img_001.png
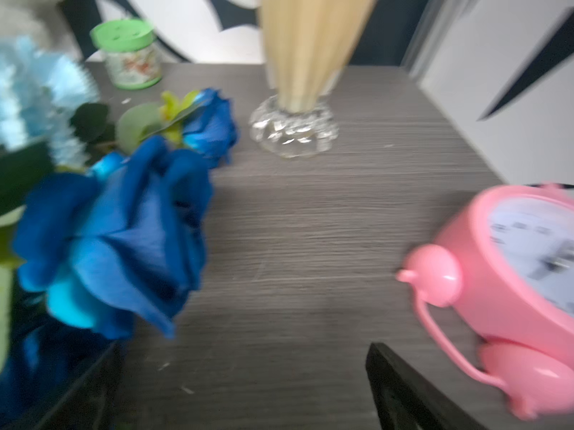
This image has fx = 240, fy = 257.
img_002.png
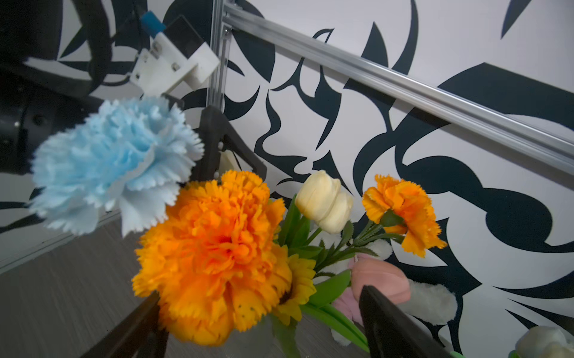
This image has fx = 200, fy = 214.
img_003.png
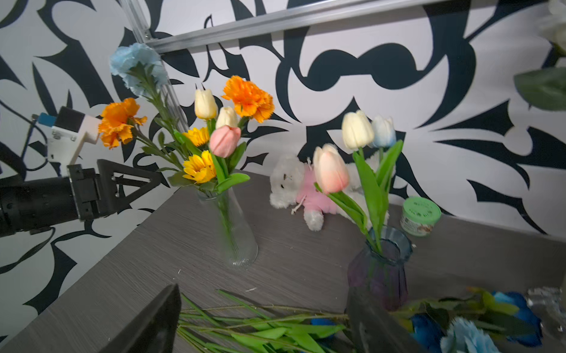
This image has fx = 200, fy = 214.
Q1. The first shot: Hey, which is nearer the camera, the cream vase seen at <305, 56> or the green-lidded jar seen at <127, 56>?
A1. the cream vase

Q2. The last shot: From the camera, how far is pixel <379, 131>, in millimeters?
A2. approx. 286 mm

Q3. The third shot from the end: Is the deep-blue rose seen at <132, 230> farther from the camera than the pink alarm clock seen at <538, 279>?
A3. no

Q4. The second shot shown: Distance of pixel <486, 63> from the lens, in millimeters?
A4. approx. 278 mm

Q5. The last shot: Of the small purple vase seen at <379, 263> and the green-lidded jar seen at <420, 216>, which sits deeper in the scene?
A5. the green-lidded jar

